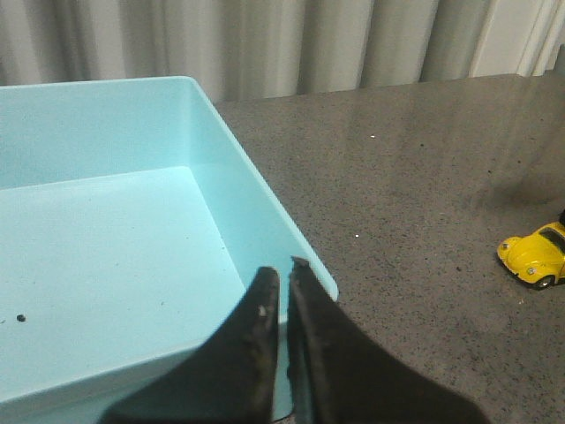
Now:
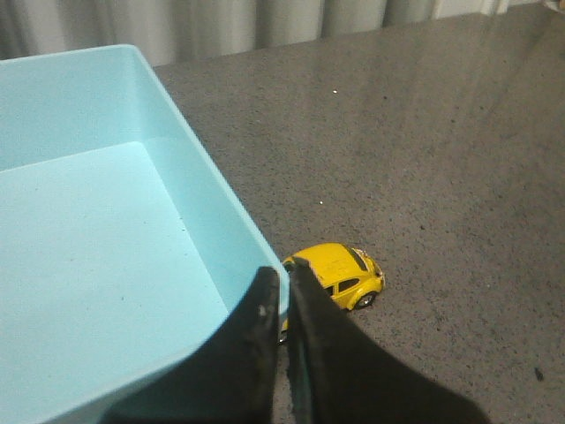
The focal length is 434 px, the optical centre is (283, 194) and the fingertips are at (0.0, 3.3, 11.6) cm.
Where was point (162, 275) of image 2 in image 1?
[201, 286]
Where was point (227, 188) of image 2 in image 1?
[278, 204]
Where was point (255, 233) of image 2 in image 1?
[306, 248]
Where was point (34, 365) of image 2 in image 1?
[76, 354]
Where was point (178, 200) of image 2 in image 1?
[220, 220]
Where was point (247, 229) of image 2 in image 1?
[296, 244]
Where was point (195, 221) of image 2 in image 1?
[236, 240]
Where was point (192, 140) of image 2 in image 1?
[245, 160]
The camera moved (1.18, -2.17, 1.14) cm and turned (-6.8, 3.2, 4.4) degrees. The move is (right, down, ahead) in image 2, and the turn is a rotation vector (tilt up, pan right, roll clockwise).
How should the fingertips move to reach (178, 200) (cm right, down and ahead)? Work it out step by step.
Same point in image 1: (220, 220)
Lens distortion: small
Without the rotation = (220, 220) rotated by (6.8, -3.2, -4.4) degrees = (195, 174)
Disparity in y = 174 − 200 = -26 px
Pixels from centre = 174 − 194 = -20 px
Depth = (focal length × move down − pixels from centre × move ahead) / disparity = (434 × (-2.17) − (-20) × 1.14) / (-26) = (-941.78 − (-22.8)) / (-26) = -918.98 / (-26) = 35.3 cm
Right of the camera = (x − centre x) × depth / focal length = (178 − 283) × 35.3 / 434 = -8.5 cm
Down from the camera = (y − centre y) × depth / focal length = (200 − 194) × 35.3 / 434 = 0.5 cm
Offset = (right, down, depth) − fingertips = (-8.5, 0.5, 35.3) − (0.0, 3.3, 11.6) = (-8.5, -2.8, 23.7) cm
Would the fingertips close on that exact spot? no
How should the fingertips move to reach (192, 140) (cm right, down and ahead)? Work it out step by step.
Same point in image 1: (245, 160)
Lens distortion: small
Without the rotation = (245, 160) rotated by (6.8, -3.2, -4.4) degrees = (215, 111)
Disparity in y = 111 − 140 = -29 px
Pixels from centre = 111 − 194 = -83 px
Depth = (focal length × move down − pixels from centre × move ahead) / disparity = (434 × (-2.17) − (-83) × 1.14) / (-29) = (-941.78 − (-94.62)) / (-29) = -847.16 / (-29) = 29.2 cm
Right of the camera = (x − centre x) × depth / focal length = (192 − 283) × 29.2 / 434 = -6.1 cm
Down from the camera = (y − centre y) × depth / focal length = (140 − 194) × 29.2 / 434 = -3.6 cm
Offset = (right, down, depth) − fingertips = (-6.1, -3.6, 29.2) − (0.0, 3.3, 11.6) = (-6.1, -6.9, 17.6) cm
Would the fingertips close on that exact spot? no
